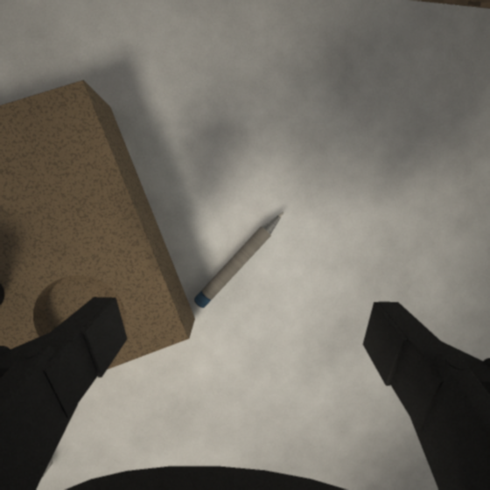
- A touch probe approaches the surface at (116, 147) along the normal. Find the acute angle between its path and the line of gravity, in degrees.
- ~90°
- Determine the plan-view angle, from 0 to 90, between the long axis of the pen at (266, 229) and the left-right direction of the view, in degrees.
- ~47°
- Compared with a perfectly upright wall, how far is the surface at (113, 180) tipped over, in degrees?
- ~90°
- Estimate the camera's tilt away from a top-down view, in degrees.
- ~8°
